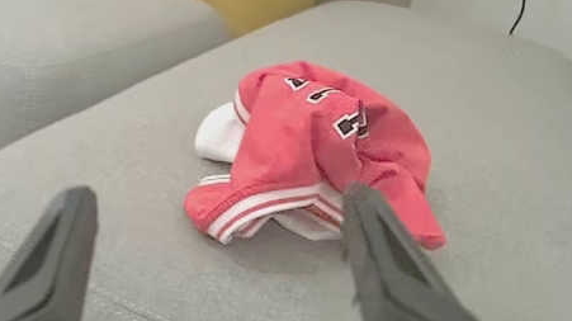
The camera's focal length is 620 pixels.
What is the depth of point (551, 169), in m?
0.670
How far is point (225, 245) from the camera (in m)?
0.456
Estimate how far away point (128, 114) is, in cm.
62.6
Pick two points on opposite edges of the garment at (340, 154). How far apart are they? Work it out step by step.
Physical span ≈ 18.8 cm
Endpoints: (199, 151), (429, 156)
Apparent span = √((429 − 199)² + (156 − 151)²) = 230 px
